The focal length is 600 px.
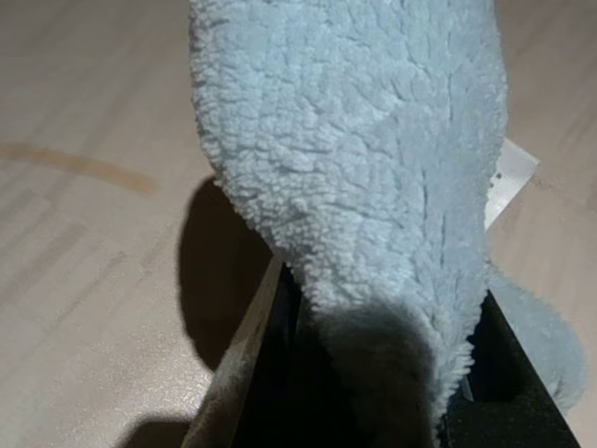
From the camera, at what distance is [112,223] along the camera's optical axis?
0.758 ft

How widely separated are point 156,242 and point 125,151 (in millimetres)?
42

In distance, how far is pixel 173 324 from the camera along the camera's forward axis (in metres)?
0.217

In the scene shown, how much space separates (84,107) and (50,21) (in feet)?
0.157

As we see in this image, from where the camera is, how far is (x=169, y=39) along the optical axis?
0.270m

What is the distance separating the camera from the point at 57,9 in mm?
270

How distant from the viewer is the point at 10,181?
234mm

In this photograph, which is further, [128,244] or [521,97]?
[521,97]

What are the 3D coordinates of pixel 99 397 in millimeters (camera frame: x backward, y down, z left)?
(-205, 59, 68)

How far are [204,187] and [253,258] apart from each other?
35mm

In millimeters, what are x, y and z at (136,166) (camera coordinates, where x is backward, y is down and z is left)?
(-242, -23, 64)

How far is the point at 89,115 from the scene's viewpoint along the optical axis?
25.0cm

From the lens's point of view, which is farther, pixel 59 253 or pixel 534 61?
pixel 534 61

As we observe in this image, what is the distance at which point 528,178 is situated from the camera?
259 millimetres

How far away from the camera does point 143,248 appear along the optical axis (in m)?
0.228
